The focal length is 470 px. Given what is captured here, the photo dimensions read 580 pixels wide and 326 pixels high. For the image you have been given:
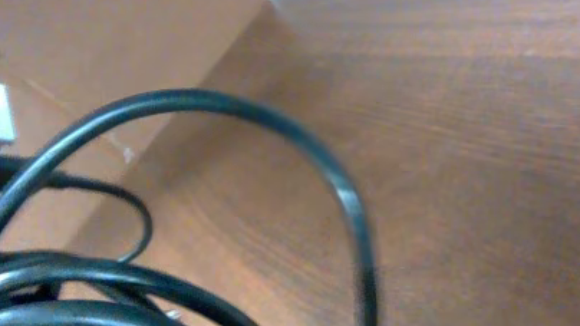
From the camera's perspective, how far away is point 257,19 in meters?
0.947

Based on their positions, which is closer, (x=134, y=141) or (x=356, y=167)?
(x=356, y=167)

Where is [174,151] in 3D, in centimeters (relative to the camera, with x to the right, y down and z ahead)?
(-19.1, -1.8, 80.0)

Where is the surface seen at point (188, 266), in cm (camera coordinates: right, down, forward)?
(-11.4, 11.9, 53.6)

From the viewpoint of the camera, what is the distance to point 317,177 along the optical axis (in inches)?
18.66

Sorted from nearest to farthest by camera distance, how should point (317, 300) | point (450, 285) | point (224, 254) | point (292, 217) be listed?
1. point (450, 285)
2. point (317, 300)
3. point (292, 217)
4. point (224, 254)

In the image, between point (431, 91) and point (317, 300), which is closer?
point (317, 300)

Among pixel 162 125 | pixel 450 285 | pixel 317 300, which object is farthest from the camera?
pixel 162 125

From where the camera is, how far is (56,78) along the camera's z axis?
0.812 metres

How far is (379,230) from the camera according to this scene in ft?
1.210

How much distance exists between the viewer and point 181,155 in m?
0.765

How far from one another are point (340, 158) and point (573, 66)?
8.54 inches

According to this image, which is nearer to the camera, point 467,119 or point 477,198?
point 477,198

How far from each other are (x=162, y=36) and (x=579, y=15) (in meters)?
0.696

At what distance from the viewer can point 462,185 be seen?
0.339 m

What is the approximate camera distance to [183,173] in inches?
28.13

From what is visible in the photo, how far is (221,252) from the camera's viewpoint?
507 millimetres

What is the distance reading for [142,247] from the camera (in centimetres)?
64.6

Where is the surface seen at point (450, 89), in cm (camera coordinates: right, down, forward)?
(14.5, -6.6, 41.7)

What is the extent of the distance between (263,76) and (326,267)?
1.380 feet

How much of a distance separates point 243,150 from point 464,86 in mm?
311

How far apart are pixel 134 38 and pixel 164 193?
30.8cm

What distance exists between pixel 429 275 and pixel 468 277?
0.029 m
